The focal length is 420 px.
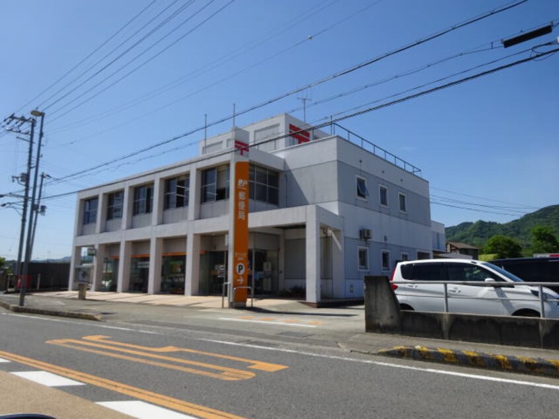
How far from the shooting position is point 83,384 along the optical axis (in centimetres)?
602

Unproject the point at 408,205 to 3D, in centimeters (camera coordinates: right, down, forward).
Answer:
(989, -33, 3234)

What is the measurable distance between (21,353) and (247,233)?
1233 centimetres

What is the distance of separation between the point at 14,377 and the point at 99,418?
2.80m

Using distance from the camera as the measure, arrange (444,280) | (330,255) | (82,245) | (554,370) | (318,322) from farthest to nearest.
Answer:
1. (82,245)
2. (330,255)
3. (318,322)
4. (444,280)
5. (554,370)

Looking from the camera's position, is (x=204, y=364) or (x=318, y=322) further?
(x=318, y=322)

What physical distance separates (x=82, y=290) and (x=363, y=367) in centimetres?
2511

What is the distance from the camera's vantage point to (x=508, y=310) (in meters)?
9.50

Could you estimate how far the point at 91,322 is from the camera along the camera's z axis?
14719 mm

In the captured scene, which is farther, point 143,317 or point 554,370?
point 143,317

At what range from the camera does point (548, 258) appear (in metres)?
12.5

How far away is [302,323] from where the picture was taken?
538 inches

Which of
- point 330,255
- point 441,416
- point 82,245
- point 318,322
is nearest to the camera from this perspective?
point 441,416

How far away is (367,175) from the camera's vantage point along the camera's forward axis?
2770 cm

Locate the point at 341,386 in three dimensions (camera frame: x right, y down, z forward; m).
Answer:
(0.87, 2.47, 5.86)

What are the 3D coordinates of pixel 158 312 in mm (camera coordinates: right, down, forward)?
(-5159, 4400, 17891)

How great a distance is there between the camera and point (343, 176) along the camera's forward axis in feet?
83.3

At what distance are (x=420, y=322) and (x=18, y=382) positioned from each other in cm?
806

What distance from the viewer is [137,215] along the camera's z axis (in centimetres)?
3369

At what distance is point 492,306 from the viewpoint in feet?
32.0

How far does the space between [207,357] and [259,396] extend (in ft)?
9.38

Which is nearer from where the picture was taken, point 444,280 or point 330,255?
point 444,280

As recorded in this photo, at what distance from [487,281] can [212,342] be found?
6.33 metres
